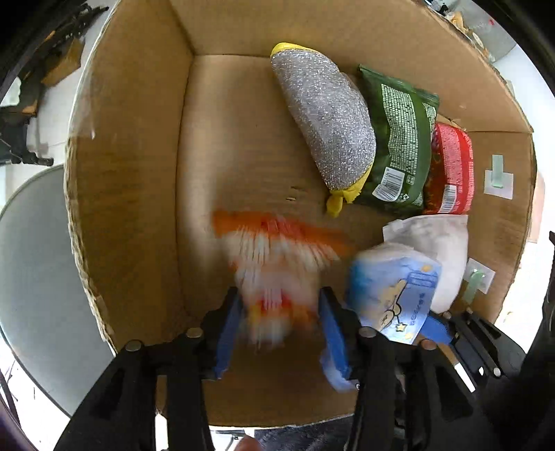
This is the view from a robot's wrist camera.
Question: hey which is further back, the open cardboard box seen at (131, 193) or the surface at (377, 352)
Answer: As for the open cardboard box seen at (131, 193) and the surface at (377, 352), the farther away is the open cardboard box seen at (131, 193).

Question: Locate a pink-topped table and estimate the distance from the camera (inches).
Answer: I'd need a view that shows the pink-topped table, and this one doesn't.

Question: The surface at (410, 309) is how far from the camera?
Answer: Looking through the camera, the surface at (410, 309) is about 4.0 inches away.

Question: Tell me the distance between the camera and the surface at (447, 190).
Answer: The distance from the camera to the surface at (447, 190) comes out to 5.5 inches.

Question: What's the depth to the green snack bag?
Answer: Measured from the camera, the green snack bag is 4.7 inches away.

